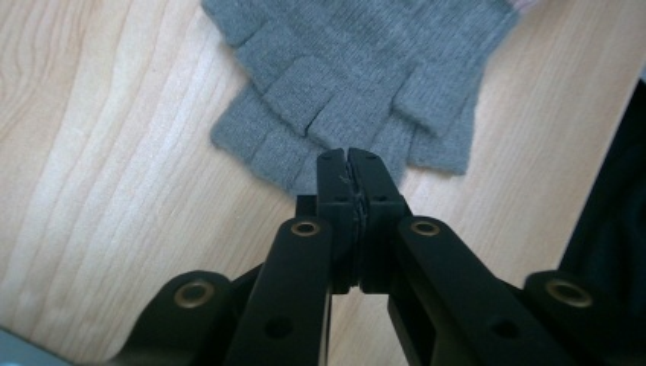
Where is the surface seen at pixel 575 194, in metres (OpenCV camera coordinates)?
(0.129, 0.006, 0.167)

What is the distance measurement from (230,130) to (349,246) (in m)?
0.093

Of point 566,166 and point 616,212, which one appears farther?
point 616,212

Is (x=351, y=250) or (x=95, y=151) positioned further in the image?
(x=95, y=151)

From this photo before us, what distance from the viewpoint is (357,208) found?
90mm

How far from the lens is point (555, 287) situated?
2.38 inches

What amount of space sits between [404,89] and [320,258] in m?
0.114

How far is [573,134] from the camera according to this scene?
17.0 cm

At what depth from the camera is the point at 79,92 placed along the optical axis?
151mm

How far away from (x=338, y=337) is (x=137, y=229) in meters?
0.103

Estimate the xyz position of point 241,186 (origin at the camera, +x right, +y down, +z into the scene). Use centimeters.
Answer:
(-3.7, 0.2, 15.3)

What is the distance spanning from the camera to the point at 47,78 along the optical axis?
15.1 centimetres

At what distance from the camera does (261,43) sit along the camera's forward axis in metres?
0.155

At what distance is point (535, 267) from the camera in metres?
0.161

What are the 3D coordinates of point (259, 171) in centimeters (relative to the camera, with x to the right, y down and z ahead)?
(-2.8, -0.5, 15.2)

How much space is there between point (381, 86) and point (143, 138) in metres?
0.114

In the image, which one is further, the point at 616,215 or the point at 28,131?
the point at 616,215

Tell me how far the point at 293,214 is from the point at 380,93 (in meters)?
0.070

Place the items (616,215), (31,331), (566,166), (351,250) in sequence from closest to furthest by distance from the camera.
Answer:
1. (351,250)
2. (31,331)
3. (566,166)
4. (616,215)

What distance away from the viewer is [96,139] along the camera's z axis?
0.150 meters

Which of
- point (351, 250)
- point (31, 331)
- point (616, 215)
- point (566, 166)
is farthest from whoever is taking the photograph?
point (616, 215)

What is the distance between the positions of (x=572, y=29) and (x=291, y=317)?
8.41 inches

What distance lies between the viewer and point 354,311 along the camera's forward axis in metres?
0.152
